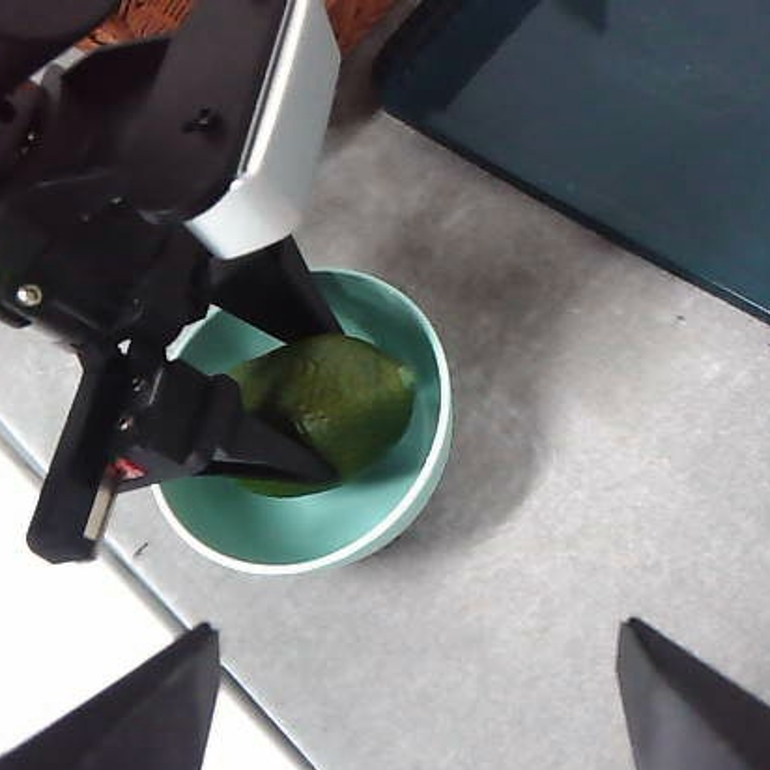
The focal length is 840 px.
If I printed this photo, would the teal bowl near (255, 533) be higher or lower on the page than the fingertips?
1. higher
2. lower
1.
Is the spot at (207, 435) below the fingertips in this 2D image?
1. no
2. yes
1.
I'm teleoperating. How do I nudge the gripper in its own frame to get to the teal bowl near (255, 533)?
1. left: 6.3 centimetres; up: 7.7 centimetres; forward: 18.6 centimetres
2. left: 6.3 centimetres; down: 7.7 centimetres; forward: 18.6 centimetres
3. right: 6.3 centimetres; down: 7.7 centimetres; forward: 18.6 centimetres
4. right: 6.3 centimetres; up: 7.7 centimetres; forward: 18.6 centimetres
2.
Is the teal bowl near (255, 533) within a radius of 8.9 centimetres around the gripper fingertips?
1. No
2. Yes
1.
